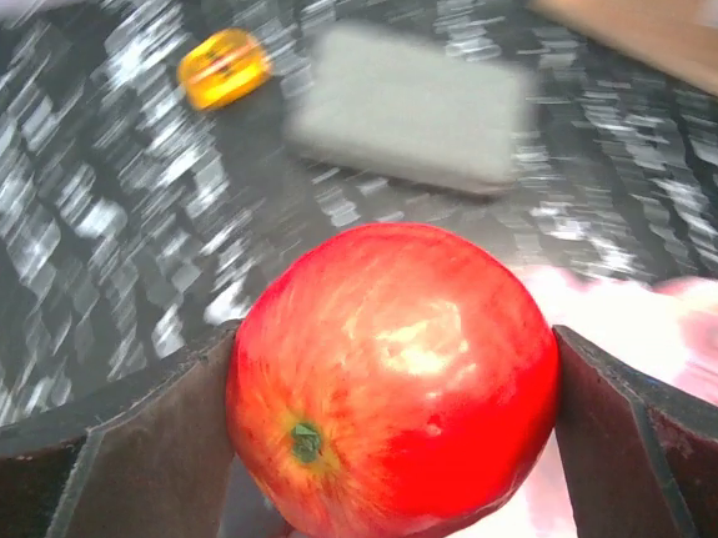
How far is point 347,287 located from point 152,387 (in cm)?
4.0

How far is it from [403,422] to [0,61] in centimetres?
58.0

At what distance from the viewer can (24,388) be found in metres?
0.449

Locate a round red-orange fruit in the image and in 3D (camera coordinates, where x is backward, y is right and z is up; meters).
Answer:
(391, 378), at (-0.099, 0.006, -0.020)

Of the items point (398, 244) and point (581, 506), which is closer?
point (581, 506)

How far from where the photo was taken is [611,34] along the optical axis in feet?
1.786

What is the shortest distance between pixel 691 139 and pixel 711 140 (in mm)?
22

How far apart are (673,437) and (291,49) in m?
0.534

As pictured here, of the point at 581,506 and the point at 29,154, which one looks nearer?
the point at 581,506

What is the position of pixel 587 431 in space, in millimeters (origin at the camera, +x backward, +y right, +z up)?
(-76, 34, -24)

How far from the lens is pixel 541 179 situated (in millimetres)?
511

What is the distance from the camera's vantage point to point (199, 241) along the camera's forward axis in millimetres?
484

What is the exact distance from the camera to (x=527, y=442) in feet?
0.365

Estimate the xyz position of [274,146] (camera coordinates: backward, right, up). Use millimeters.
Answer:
(-509, -77, 113)

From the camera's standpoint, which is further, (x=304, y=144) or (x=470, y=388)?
(x=304, y=144)

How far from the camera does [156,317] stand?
466 millimetres

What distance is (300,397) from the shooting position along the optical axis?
10.4 cm

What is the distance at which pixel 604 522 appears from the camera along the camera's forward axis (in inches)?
2.75
